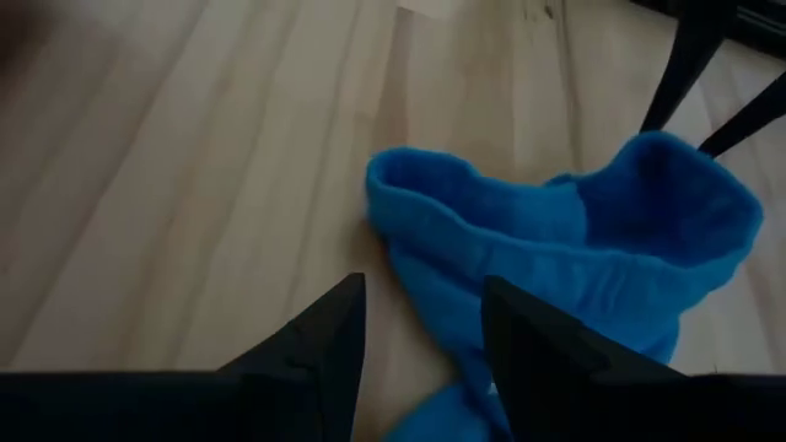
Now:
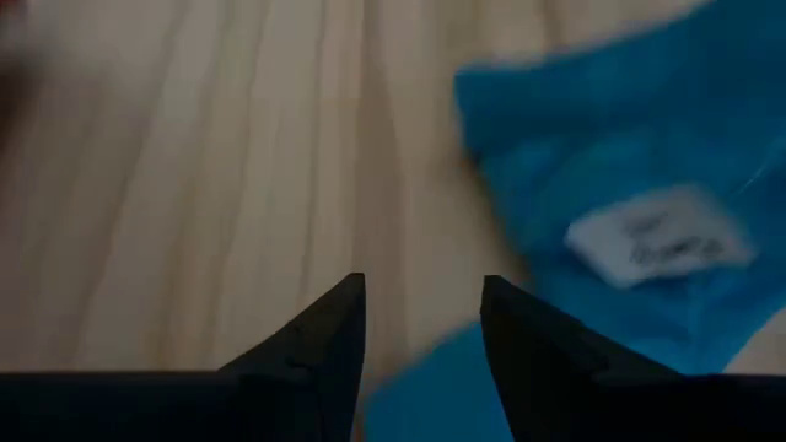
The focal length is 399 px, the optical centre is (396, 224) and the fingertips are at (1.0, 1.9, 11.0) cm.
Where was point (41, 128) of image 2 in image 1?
[43, 76]
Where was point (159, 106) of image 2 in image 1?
[171, 78]
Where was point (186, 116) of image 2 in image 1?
[198, 94]
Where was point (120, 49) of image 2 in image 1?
[142, 15]
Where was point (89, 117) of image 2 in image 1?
[96, 75]
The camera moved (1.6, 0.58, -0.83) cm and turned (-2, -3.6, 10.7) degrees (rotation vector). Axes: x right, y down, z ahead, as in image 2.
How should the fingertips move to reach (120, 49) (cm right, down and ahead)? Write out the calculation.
In image 1: (142, 15)
Lens distortion: small
Without the rotation = (142, 15) rotated by (2, 3.6, -10.7) degrees = (138, 54)
Parallax in x = 138 − 120 = 18 px
Pixels from centre = 138 − 396 = -258 px
Depth = (focal length × move right − pixels from centre × move ahead) ÷ parallax = (399 × 1.6 − (-258) × (-0.83)) ÷ 18 = (638.4 − 214.14) ÷ 18 = 424.26 ÷ 18 = 23.6 cm
Right of the camera ≈ -16.5 cm
Down from the camera ≈ -10.5 cm
From the fingertips = (right, down, depth) − fingertips = (-16.5, -10.5, 23.6) − (1.0, 1.9, 11.0) = (-17.5, -12.4, 12.6) cm
Between the fingers? no
